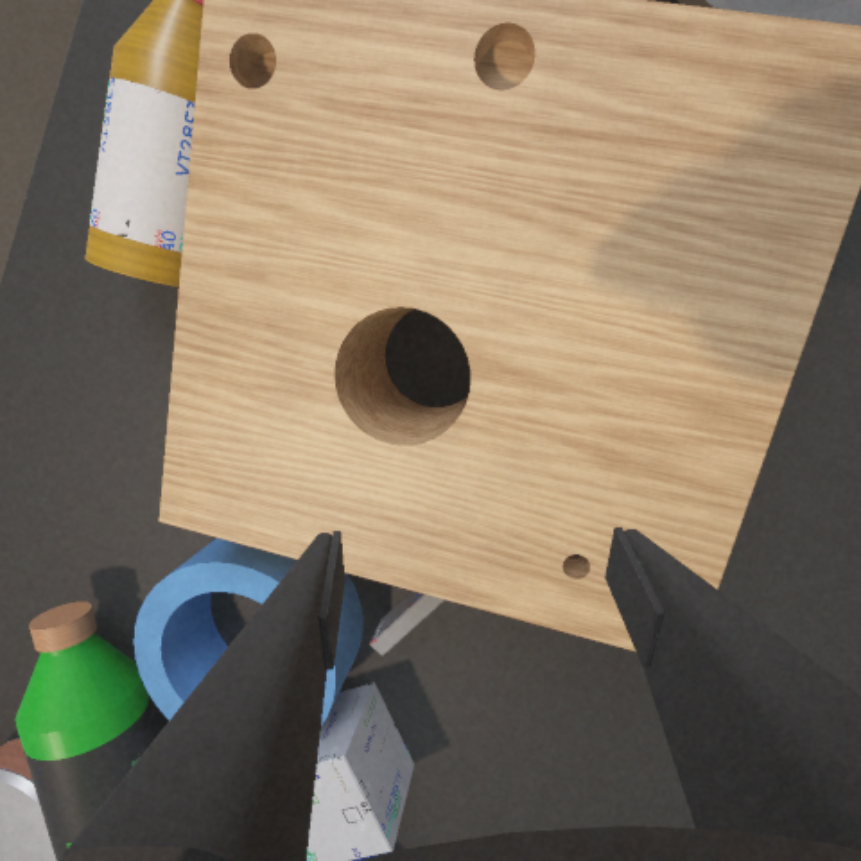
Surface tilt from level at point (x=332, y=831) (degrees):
0°
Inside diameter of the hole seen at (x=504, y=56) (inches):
0.7 inches
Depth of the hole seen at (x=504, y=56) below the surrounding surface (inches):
0.5 inches
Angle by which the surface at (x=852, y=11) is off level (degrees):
37°
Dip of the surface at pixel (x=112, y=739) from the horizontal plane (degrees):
60°
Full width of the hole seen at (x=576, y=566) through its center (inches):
0.4 inches
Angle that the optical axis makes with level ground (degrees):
75°
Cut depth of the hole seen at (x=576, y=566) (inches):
0.7 inches
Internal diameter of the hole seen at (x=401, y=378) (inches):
1.9 inches
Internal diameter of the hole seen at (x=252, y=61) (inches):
0.7 inches
